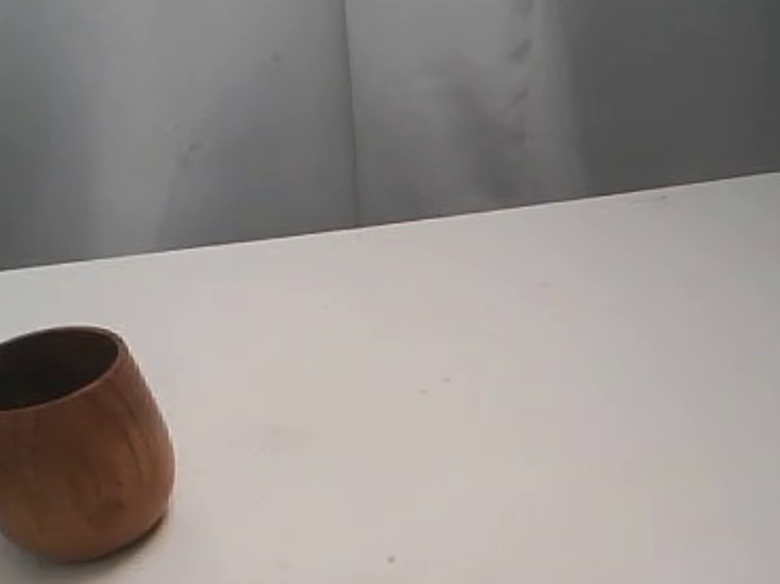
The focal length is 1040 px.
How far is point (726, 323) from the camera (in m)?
0.531
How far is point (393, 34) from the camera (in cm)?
78.0
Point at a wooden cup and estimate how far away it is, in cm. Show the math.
Location: (62, 441)
Edges: (22, 336), (110, 556)
Size in pixels = sqrt((110 - 22)**2 + (556 - 336)**2) = 237 px
True size ~ 9.7 cm
Depth = focal length * true size / size in pixels = 1040 * 9.7 / 237 = 42.6 cm
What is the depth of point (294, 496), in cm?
44.6
